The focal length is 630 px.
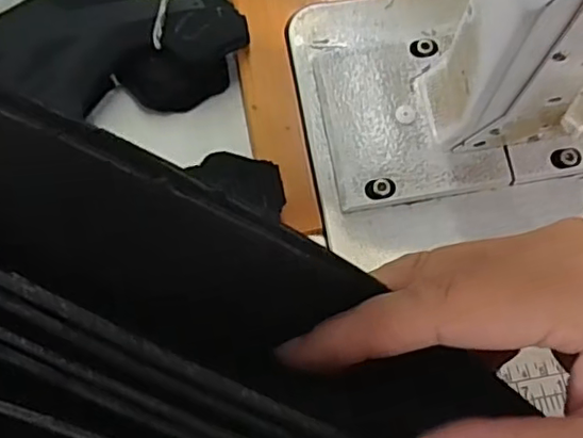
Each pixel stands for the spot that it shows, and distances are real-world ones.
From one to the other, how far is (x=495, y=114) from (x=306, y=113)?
0.115 metres

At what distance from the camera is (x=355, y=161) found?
36.3cm

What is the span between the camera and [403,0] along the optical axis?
0.403 m

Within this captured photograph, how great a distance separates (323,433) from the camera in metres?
0.140

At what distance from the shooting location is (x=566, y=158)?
0.354 metres

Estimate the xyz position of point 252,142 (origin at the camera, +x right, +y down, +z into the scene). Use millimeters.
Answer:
(-21, -45, 389)

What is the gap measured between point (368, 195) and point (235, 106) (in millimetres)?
108

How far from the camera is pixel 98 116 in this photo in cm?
40.7

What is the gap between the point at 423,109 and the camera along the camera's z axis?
36.6 centimetres

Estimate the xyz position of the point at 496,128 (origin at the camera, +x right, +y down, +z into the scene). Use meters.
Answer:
(0.112, -0.049, 0.334)

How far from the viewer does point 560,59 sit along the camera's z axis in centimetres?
26.9

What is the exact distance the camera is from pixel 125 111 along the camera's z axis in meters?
0.409

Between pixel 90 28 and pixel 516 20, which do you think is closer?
pixel 516 20

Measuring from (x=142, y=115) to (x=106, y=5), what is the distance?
6.7 cm

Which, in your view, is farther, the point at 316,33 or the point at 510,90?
the point at 316,33

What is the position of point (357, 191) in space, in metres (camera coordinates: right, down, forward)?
(0.040, -0.015, 0.358)

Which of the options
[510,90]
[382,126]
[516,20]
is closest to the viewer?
[516,20]

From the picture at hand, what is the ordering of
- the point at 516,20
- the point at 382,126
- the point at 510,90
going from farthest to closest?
the point at 382,126 > the point at 510,90 > the point at 516,20

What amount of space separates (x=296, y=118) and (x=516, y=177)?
0.135 meters

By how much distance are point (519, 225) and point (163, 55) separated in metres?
0.234

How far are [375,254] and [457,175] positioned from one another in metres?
0.066

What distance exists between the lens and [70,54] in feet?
1.291

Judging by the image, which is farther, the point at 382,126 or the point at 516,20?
the point at 382,126
